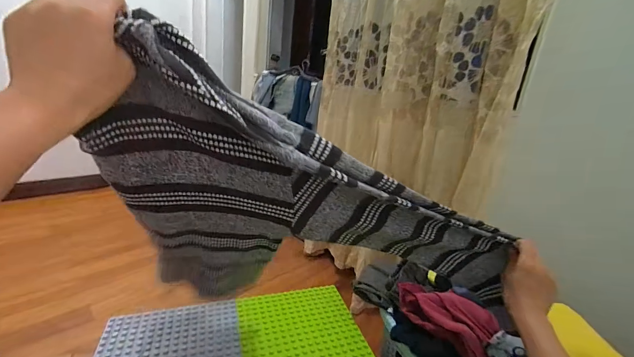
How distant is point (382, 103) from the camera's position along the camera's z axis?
3.327ft

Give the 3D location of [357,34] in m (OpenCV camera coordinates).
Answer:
(0.153, -0.546, 1.146)

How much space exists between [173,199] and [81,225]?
4.264 feet

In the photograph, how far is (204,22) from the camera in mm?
2031

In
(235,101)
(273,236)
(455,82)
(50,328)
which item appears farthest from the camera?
(50,328)

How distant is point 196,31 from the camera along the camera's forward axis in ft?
6.661

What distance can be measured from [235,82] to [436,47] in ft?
5.397

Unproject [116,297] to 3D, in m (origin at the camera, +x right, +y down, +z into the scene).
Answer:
(-0.727, 0.433, 1.131)

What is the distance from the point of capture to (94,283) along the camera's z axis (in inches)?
47.11

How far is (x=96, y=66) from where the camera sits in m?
0.241

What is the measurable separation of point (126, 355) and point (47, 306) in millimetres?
722

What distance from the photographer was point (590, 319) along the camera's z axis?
0.611 meters

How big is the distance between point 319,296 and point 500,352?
0.397 m

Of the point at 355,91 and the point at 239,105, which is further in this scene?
the point at 355,91

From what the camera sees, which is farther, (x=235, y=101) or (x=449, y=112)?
(x=449, y=112)

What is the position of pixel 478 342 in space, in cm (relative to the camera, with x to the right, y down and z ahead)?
(28.1, 28.5, 52.9)

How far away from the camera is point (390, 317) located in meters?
0.648

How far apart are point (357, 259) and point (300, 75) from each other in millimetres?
868

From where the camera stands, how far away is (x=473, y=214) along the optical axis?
85.1cm

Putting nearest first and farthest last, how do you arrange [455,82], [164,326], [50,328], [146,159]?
[146,159], [164,326], [455,82], [50,328]

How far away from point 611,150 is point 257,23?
1.589m

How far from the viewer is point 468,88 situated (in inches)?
34.47

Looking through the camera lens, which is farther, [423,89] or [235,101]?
[423,89]
